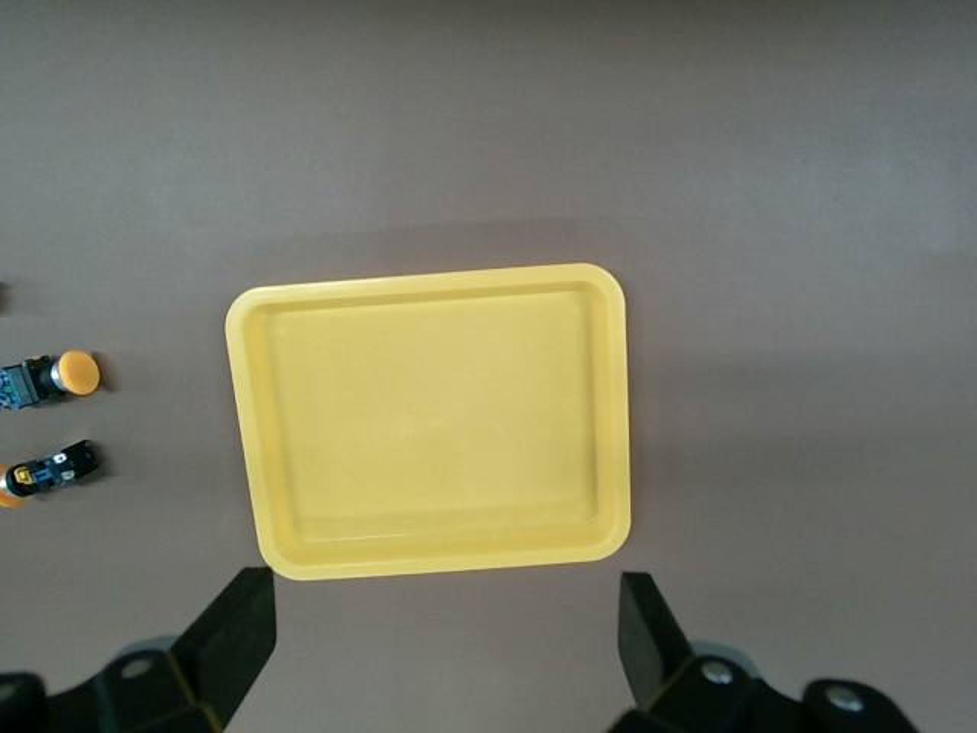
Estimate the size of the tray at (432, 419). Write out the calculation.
Real size ≈ 33.0 cm
Edge pixels: (241, 437), (626, 408)
Size in the image = √((626 − 241)² + (437 − 408)²) = 386 px
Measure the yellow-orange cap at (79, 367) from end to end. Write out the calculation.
Real size ≈ 3.5 cm
Edge pixels: (70, 392), (85, 353)
Size in the image = √((85 − 70)² + (392 − 353)²) = 42 px
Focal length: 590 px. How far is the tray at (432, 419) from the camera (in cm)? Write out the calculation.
Distance from the camera = focal length × real size ÷ size in the image = 590 × 33.0 ÷ 386 = 50.4 cm
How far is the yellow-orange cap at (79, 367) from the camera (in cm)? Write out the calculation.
Distance from the camera = focal length × real size ÷ size in the image = 590 × 3.5 ÷ 42 = 49.2 cm
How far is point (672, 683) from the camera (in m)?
0.103
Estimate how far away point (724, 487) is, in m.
0.544
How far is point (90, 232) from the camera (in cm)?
50.1
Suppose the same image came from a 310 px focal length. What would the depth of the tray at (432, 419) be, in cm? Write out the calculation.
Distance from the camera = focal length × real size ÷ size in the image = 310 × 33.0 ÷ 386 = 26.5 cm
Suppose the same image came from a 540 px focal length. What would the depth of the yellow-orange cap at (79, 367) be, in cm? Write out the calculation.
Distance from the camera = focal length × real size ÷ size in the image = 540 × 3.5 ÷ 42 = 45.0 cm
